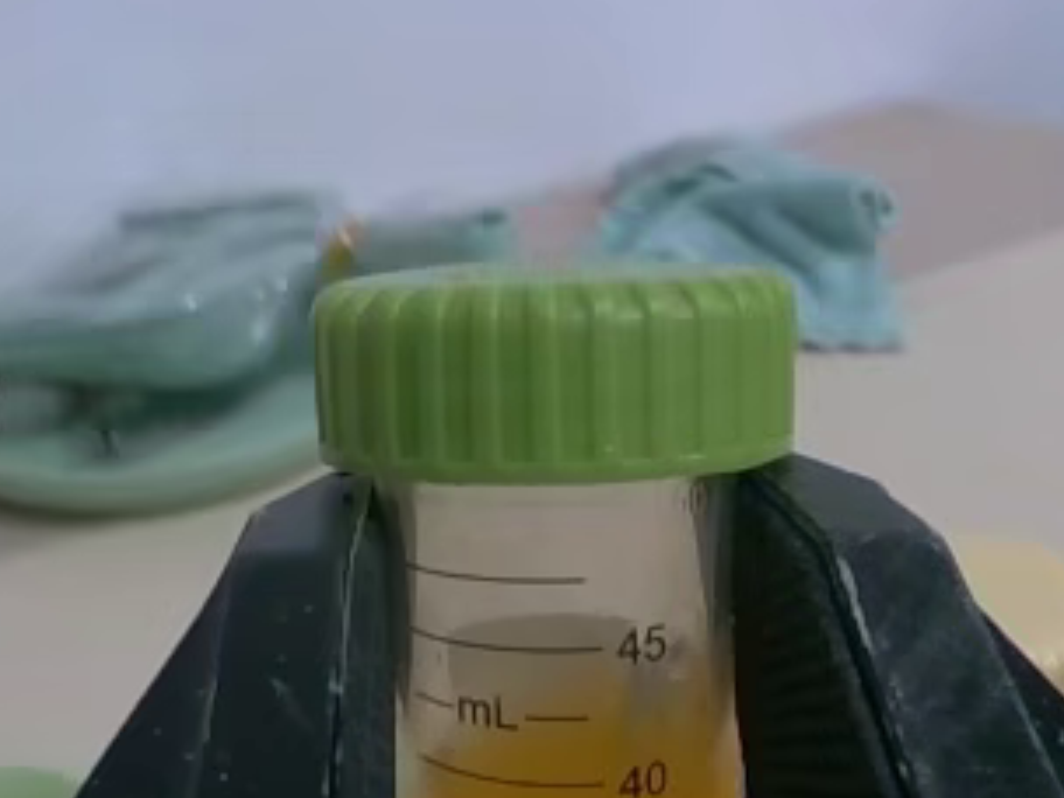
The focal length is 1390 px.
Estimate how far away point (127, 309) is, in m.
0.48
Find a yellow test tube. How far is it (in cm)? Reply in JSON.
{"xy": [547, 425], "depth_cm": 8.5}
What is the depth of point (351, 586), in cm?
8.0
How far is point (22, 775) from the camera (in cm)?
17.0
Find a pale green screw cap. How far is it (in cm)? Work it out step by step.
Position in the image: (463, 376)
Edges: (320, 376), (792, 376)
Size in pixels = 792 - 320 = 472 px
True size ≈ 3.1 cm
Depth = focal length · true size / size in pixels = 1390 · 3.1 / 472 = 9.1 cm
